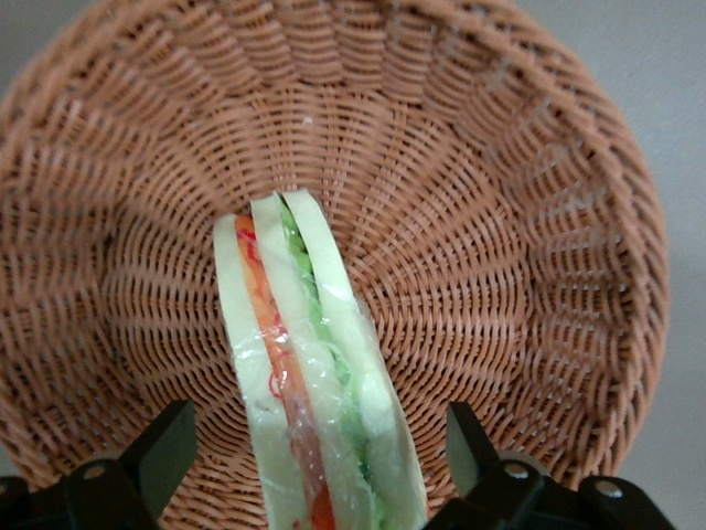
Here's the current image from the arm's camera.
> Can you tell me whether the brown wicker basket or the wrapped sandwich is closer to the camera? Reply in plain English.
That's the wrapped sandwich.
